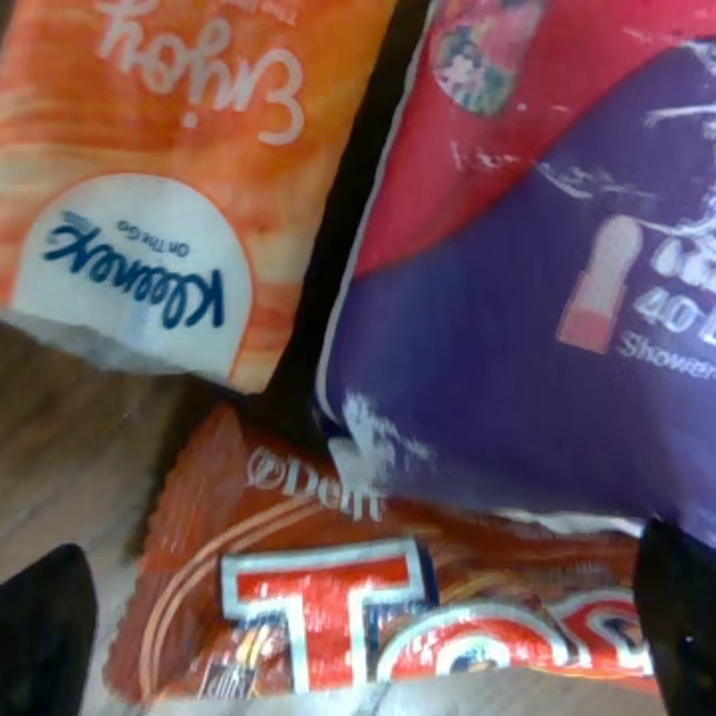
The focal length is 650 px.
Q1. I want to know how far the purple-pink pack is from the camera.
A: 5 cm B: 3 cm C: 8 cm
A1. C

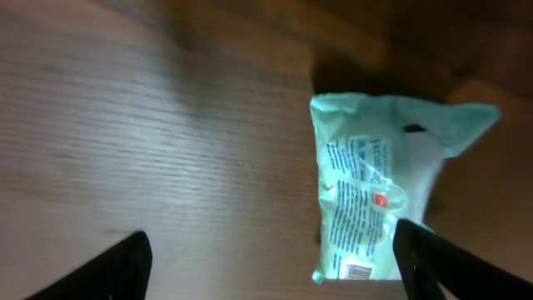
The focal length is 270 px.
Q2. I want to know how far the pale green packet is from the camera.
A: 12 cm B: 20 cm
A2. A

